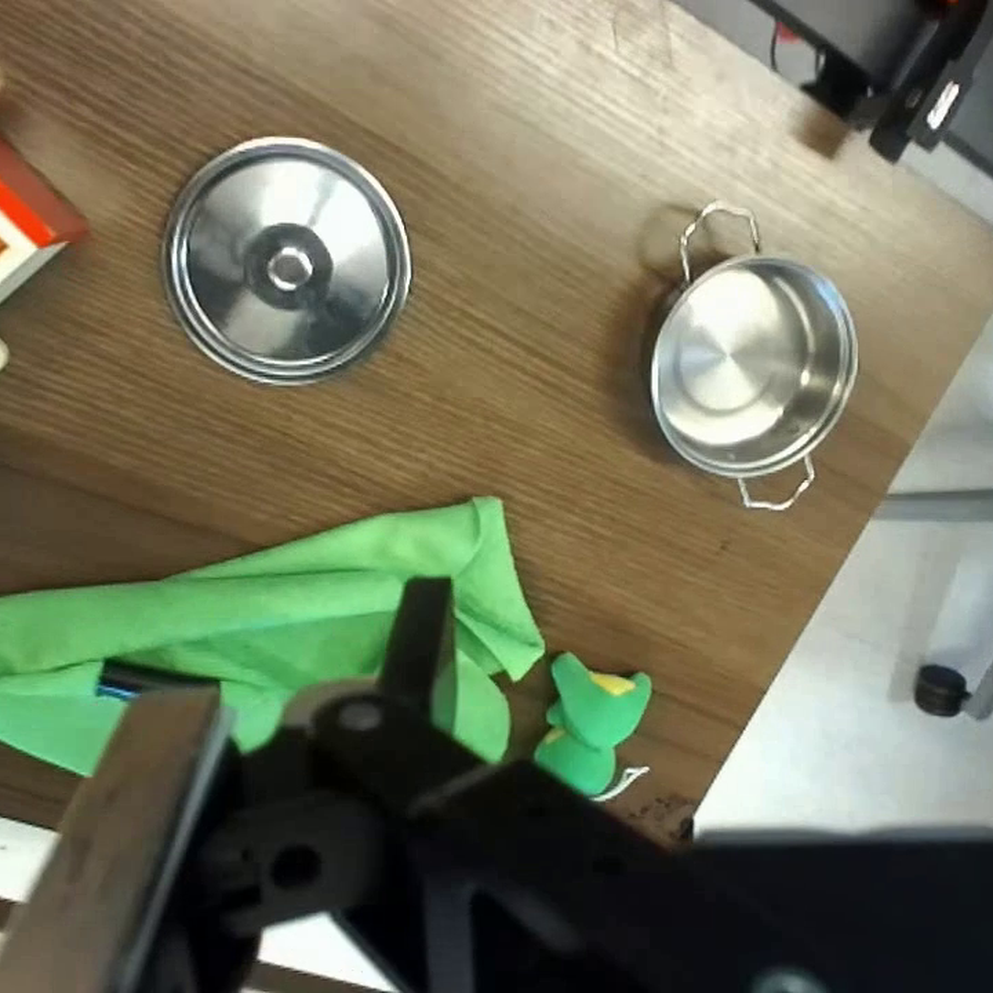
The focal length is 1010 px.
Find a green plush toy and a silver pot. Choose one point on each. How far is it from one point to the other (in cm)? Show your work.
Green plush toy: at (602, 705), depth ≈ 51.6 cm
Silver pot: at (753, 367), depth ≈ 48.7 cm
Offset in the image plane ≈ 18.3 cm
Depth offset = 51.6 − 48.7 = 2.9 cm
Total distance = √(offset in the image plane² + depth offset²) = √(18.3² + 2.9²) = 18.5 cm
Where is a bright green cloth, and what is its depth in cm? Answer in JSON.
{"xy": [259, 621], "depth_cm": 43.3}
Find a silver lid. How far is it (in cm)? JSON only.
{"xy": [287, 262], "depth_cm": 42.0}
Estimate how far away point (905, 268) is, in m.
0.495
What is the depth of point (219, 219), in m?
0.409
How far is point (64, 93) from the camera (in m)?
0.388
